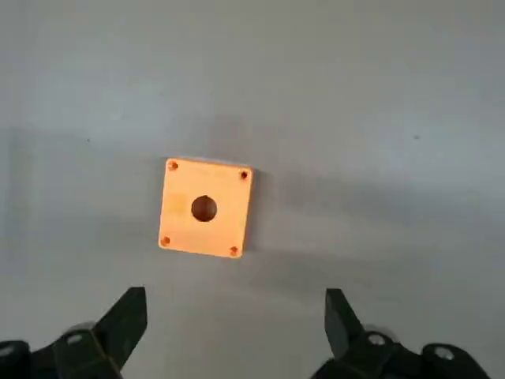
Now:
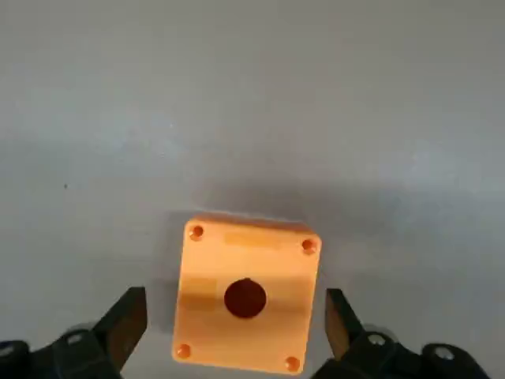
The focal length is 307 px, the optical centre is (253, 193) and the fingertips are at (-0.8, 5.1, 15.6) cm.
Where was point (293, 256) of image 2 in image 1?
[235, 181]
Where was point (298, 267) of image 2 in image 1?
[238, 188]
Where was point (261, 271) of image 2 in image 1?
[214, 190]
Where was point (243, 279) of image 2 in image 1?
[203, 195]
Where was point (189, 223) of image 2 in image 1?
[168, 160]
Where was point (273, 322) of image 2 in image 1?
[222, 223]
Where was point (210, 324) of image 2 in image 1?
[182, 225]
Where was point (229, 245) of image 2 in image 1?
[194, 174]
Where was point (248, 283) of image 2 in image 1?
[207, 200]
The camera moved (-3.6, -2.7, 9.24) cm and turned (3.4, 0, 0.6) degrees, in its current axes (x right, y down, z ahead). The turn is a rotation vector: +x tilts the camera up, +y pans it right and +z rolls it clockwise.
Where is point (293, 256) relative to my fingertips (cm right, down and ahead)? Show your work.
In image 1: (235, 181)
Lens distortion: small
With the camera's turn undone = (235, 181) rotated by (-3.4, 0, -0.6) degrees = (235, 199)
Shift in x = 235 - 293 = -58 px
Pixels from centre = 235 - 253 = -18 px
Depth = (focal length × move right - pixels from centre × move ahead) / shift = (307 × (-3.6) - (-18) × 9.24) / (-58) = (-1105.2 - (-166.32)) / (-58) = -938.88 / (-58) = 16.2 cm
Right of the camera = (x - centre x) × depth / focal length = (293 - 253) × 16.2 / 307 = 2.1 cm
Down from the camera = (y - centre y) × depth / focal length = (256 - 193) × 16.2 / 307 = 3.3 cm
From the fingertips = (right, down, depth) - fingertips = (2.1, 3.3, 16.2) - (-0.8, 5.1, 15.6) = (2.9, -1.8, 0.6) cm
Between the fingers? maybe
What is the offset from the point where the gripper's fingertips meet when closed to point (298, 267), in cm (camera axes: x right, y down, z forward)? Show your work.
In image 1: (238, 188)
Lens distortion: small
With the camera's turn undone = (238, 188) rotated by (-3.4, 0, -0.6) degrees = (238, 206)
Shift in y = 206 - 267 = -61 px
Pixels from centre = 206 - 193 = 13 px
Depth = (focal length × move down - pixels from centre × move ahead) / shift = (307 × (-2.7) - 13 × 9.24) / (-61) = (-828.9 - 120.12) / (-61) = -949.02 / (-61) = 15.6 cm
Right of the camera = (x - centre x) × depth / focal length = (298 - 253) × 15.6 / 307 = 2.3 cm
Down from the camera = (y - centre y) × depth / focal length = (267 - 193) × 15.6 / 307 = 3.8 cm
From the fingertips = (right, down, depth) - fingertips = (2.3, 3.8, 15.6) - (-0.8, 5.1, 15.6) = (3.1, -1.3, 0.0) cm
Between the fingers? maybe
